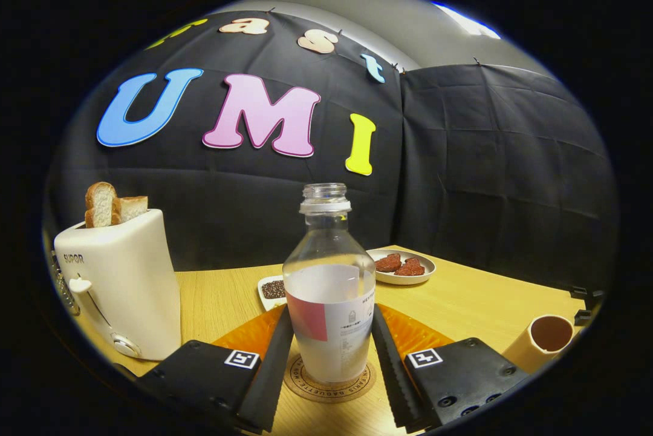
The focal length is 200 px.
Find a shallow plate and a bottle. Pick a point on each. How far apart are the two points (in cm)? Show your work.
Shallow plate: pixel (403, 279), depth ≈ 38.4 cm
Bottle: pixel (329, 291), depth ≈ 10.2 cm
Difference in the image plane ≈ 16.7 cm
Depth difference = 38.4 − 10.2 = 28.2 cm
Distance = √(difference in the image plane² + depth difference²) = √(16.7² + 28.2²) = 32.8 cm
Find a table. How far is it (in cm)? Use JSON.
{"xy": [476, 297], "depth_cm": 32.9}
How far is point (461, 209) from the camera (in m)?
0.92
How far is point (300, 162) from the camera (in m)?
0.60
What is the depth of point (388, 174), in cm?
98.0
